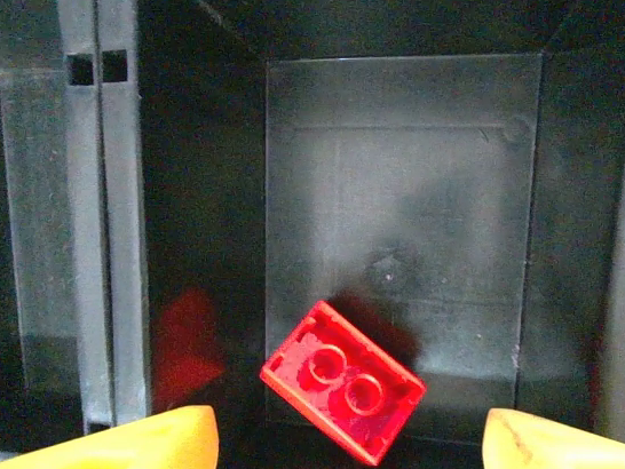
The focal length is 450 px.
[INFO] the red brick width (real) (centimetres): 3.5
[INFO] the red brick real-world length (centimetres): 5.0
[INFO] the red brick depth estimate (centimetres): 15.8
